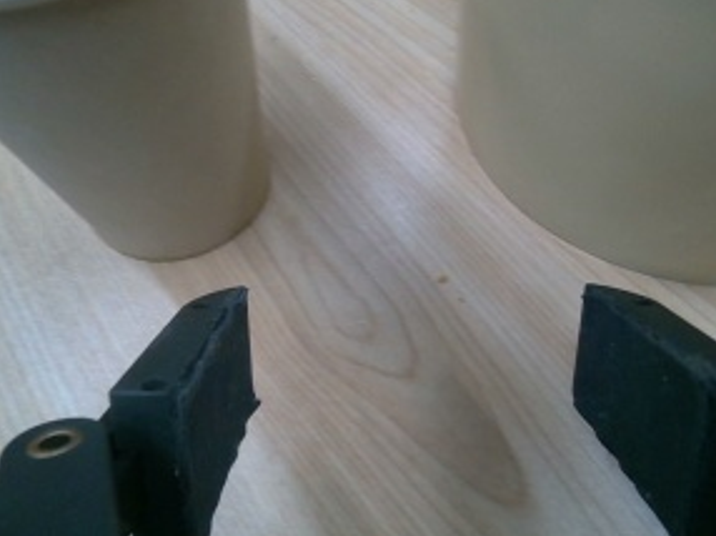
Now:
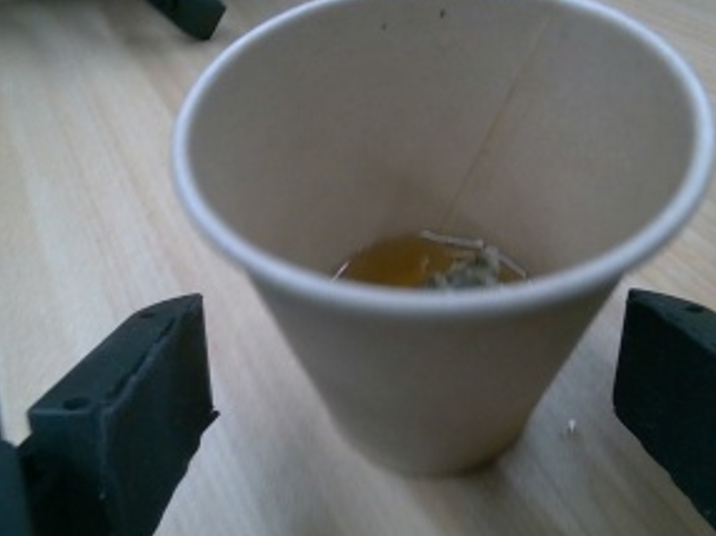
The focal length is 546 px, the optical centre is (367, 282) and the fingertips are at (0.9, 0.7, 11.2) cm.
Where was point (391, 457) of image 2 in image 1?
[139, 236]
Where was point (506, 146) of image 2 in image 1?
out of view
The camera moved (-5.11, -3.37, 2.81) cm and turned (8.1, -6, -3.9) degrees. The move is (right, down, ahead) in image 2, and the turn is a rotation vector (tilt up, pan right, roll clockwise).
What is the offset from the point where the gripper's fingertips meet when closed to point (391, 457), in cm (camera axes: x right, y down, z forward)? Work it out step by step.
In image 1: (139, 236)
Lens distortion: small
With the camera's turn undone = (139, 236) rotated by (-8.1, 6, 3.9) degrees = (205, 301)
Disparity in x = 205 - 391 = -186 px
Pixels from centre = 205 - 367 = -162 px
Depth = (focal length * move right - pixels from centre * move ahead) / disparity = (546 * (-5.11) - (-162) * 2.81) / (-186) = (-2790.06 - (-455.22)) / (-186) = -2334.84 / (-186) = 12.6 cm
Right of the camera = (x - centre x) * depth / focal length = (391 - 367) * 12.6 / 546 = 0.6 cm
Down from the camera = (y - centre y) * depth / focal length = (457 - 282) * 12.6 / 546 = 4.0 cm
Offset = (right, down, depth) - fingertips = (0.6, 4.0, 12.6) - (0.9, 0.7, 11.2) = (-0.3, 3.3, 1.4) cm
Between the fingers? no
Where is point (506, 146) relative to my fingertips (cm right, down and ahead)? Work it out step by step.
In image 1: out of view, so can't triangulate
Depth ~ 12.0 cm
Right of the camera = (x - centre x) * depth / focal length = (506 - 367) * 12.0 / 546 = 3.1 cm
Down from the camera = (y - centre y) * depth / focal length = (146 - 282) * 12.0 / 546 = -3.0 cm
Offset = (right, down, depth) - fingertips = (3.1, -3.0, 12.0) - (0.9, 0.7, 11.2) = (2.2, -3.7, 0.8) cm
Between the fingers? no
